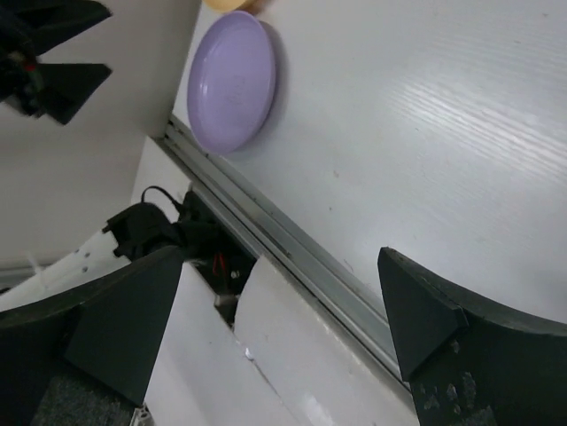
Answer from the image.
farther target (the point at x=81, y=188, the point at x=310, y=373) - The point at x=81, y=188
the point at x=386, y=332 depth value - 36.3 centimeters
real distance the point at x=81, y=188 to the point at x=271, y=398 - 52.9 centimeters
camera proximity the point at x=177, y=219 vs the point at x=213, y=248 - The point at x=213, y=248
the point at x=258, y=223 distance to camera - 50.7 centimeters
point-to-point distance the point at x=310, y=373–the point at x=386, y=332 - 11.8 centimeters
